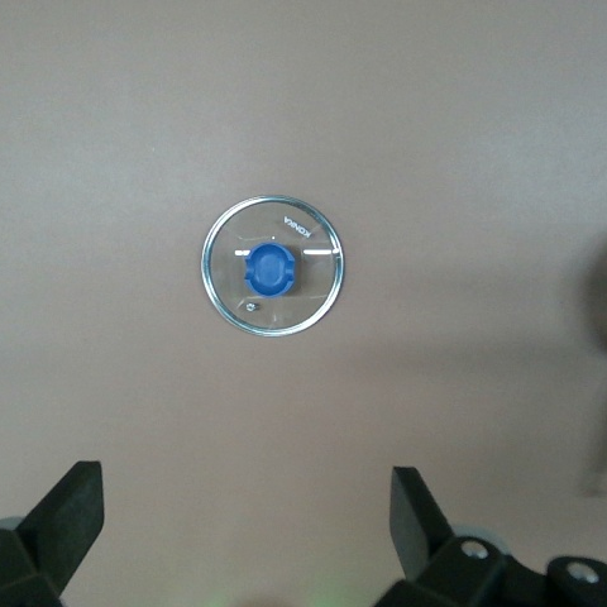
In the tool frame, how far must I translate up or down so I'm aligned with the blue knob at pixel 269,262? 80 millimetres up
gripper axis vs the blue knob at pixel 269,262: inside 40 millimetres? No
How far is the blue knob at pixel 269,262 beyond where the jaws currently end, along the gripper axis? About 391 millimetres
